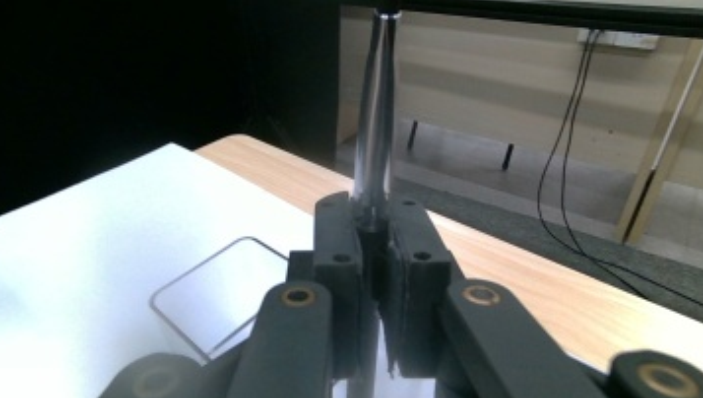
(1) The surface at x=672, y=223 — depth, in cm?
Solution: 143.7 centimetres
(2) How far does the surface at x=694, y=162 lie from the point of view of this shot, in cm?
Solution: 113.6 centimetres
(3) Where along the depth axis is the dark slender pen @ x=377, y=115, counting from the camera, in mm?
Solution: 84 millimetres
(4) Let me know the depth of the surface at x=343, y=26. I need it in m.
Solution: 1.586 metres
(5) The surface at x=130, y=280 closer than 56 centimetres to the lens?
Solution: yes
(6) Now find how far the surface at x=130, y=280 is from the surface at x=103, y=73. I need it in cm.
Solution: 85.8 centimetres
